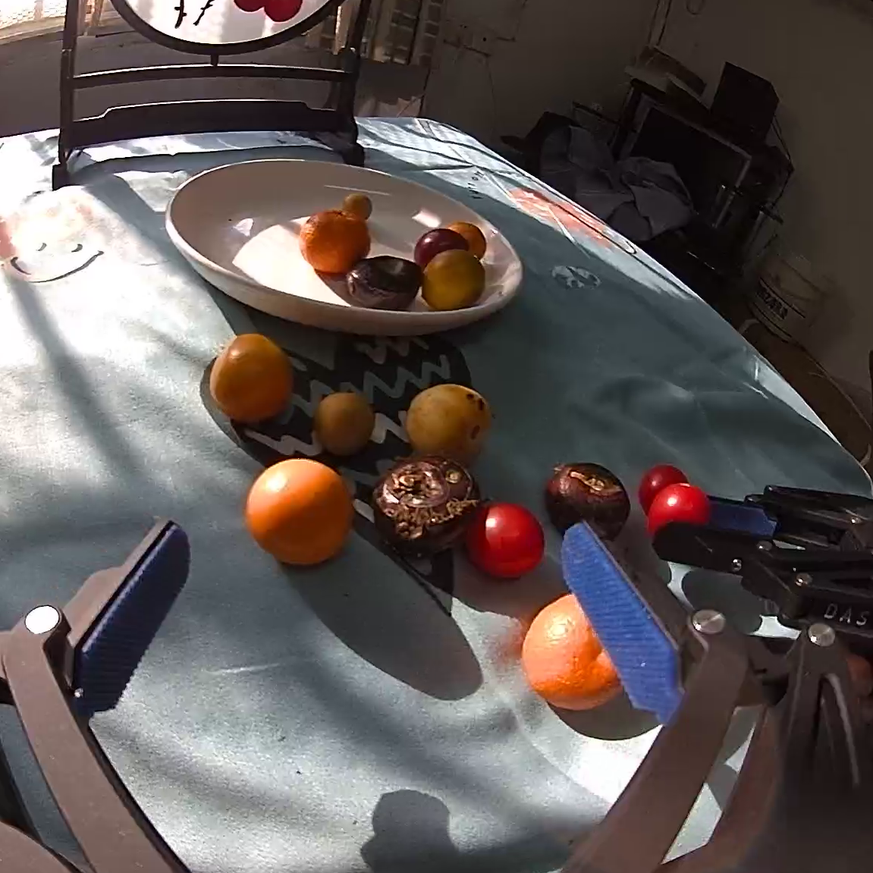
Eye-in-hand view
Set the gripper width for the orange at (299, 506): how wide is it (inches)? 1.4 inches
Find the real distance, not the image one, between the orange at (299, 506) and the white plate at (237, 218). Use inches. 10.6 inches
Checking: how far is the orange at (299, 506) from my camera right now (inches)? 5.8 inches
